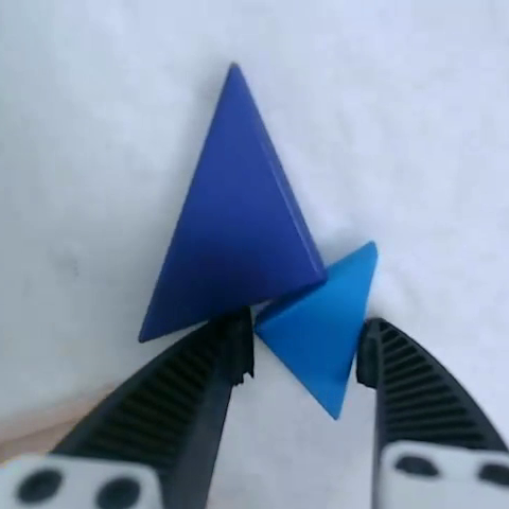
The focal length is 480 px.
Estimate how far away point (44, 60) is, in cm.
10.8
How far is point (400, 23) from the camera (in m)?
0.098
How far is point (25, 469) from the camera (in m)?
0.074
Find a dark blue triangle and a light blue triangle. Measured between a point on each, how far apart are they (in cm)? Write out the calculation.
Dark blue triangle: pixel (238, 217), depth: about 11.2 cm
Light blue triangle: pixel (323, 319), depth: about 11.8 cm
Gap across the image: about 3.2 cm
Depth gap = 11.8 - 11.2 = 0.6 cm
Distance = sqrt(gap across the image^2 + depth gap^2) = sqrt(3.2^2 + 0.6^2) = 3.3 cm
